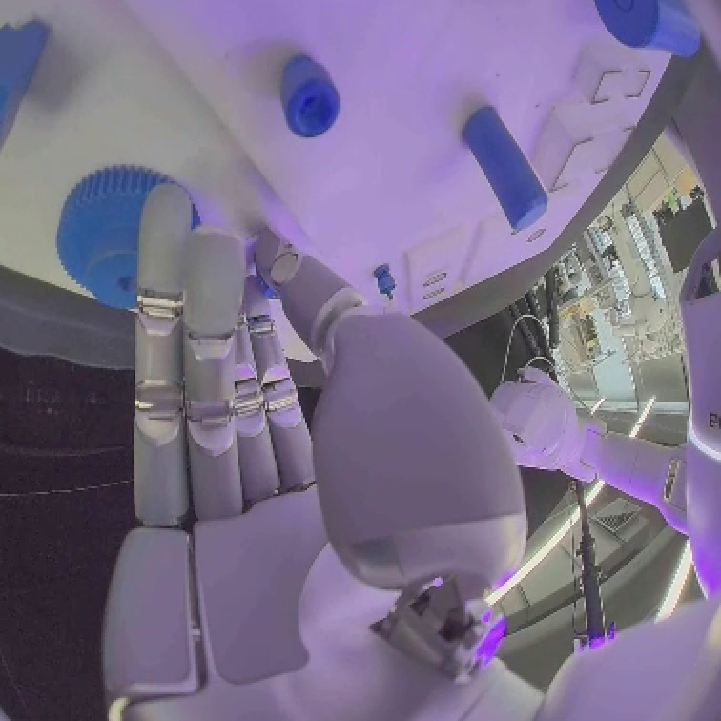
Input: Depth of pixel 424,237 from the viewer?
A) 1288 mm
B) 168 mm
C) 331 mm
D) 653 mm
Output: B
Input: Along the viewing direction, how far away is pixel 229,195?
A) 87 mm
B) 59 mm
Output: A
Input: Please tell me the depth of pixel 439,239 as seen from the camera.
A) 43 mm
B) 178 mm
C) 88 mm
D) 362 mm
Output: B
